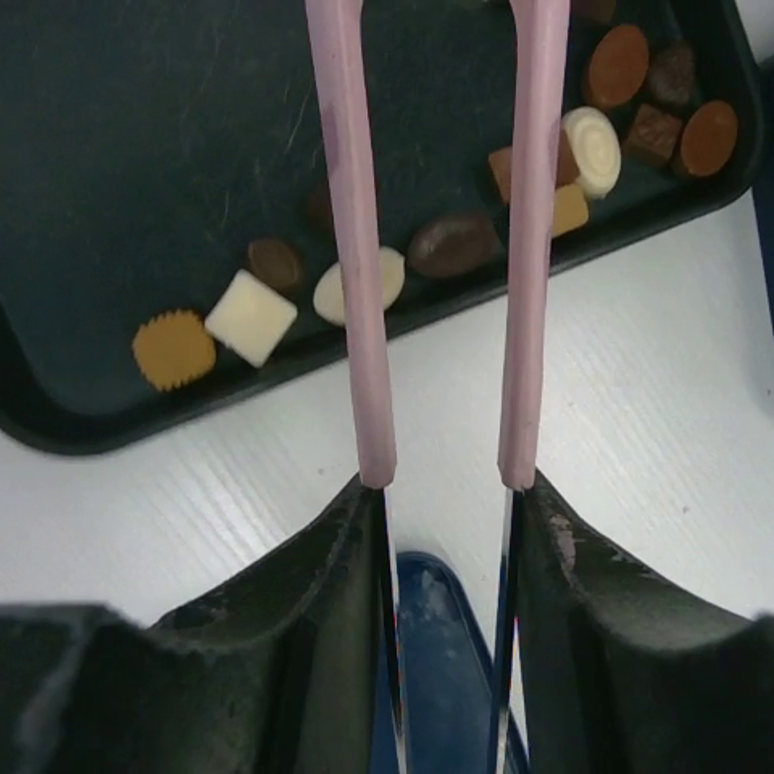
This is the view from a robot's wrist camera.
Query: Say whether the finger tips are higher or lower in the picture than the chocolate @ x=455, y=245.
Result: Lower
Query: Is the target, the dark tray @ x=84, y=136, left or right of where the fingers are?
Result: left
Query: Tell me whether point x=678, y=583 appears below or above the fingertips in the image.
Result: Below
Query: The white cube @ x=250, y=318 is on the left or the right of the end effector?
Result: left
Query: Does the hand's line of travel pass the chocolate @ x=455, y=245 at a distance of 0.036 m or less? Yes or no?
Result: No
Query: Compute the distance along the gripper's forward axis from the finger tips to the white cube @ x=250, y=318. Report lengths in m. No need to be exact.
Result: 0.13
